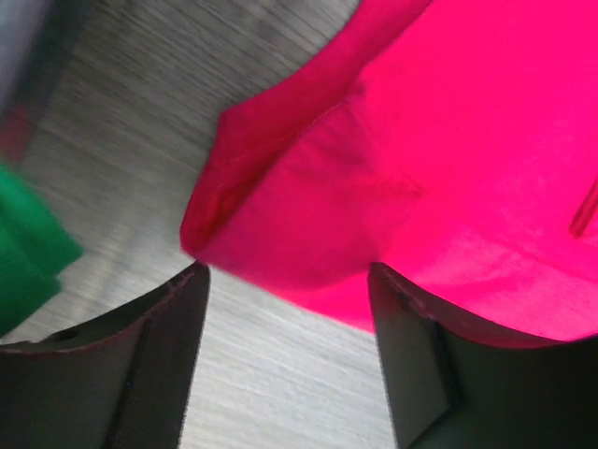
Query: How far ahead of your fingertips is the pink cloth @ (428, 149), counting only the way the gripper faces? Tell me briefly.
Result: Approximately 3.0 centimeters.
Query: How far to the side of the end effector does the pink cloth lie? Tell me briefly.
Result: Close to 5.3 centimeters right.
